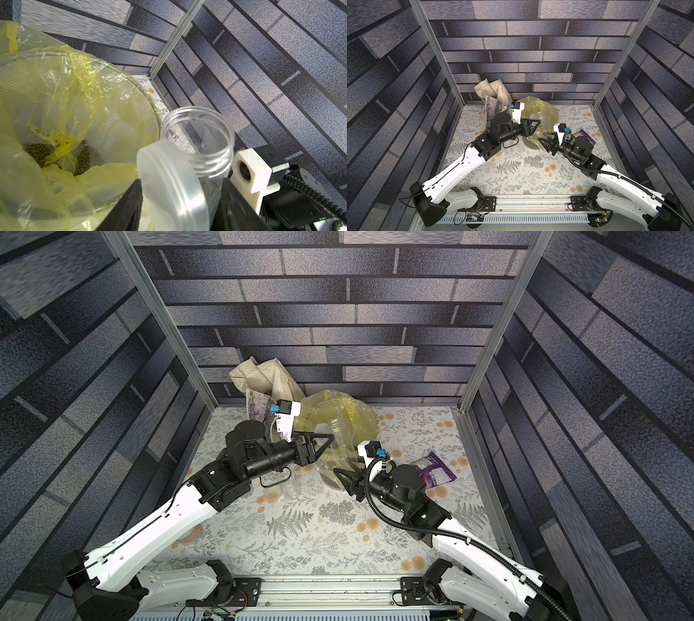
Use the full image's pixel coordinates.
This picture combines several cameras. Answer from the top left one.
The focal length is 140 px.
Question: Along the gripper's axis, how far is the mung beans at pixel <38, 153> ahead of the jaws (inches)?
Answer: I'd say 5.7 in.

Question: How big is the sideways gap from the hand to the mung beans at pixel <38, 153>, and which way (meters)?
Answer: Best guess: 0.275 m to the left.

